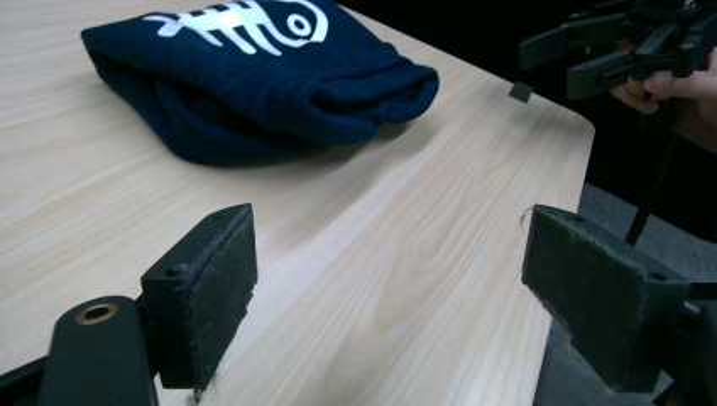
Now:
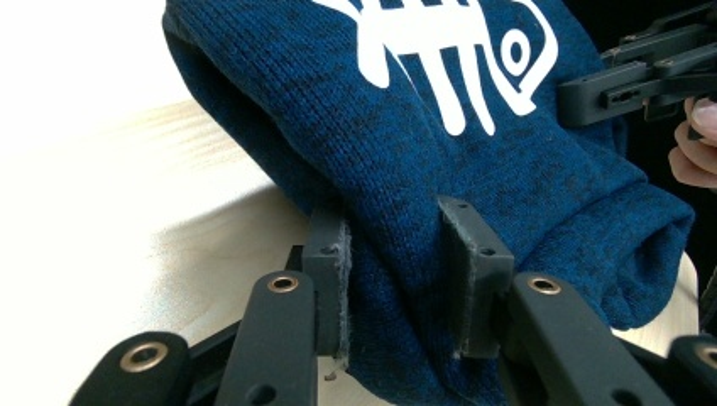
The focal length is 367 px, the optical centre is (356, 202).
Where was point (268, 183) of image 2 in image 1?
hidden
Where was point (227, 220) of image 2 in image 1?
hidden
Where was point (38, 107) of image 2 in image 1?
[53, 71]
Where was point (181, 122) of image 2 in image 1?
hidden
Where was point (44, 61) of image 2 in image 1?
[54, 52]
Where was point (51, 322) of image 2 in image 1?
[71, 149]
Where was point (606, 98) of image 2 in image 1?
moved
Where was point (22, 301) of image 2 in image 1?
[54, 142]
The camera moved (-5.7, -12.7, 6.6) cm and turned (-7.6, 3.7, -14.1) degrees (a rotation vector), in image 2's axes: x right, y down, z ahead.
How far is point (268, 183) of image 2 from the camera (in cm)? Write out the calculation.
Match in image 1: hidden, so can't triangulate
Estimated depth ≈ 17.2 cm
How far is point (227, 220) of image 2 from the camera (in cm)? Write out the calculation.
Match in image 1: hidden, so can't triangulate
Estimated depth ≈ 15.3 cm
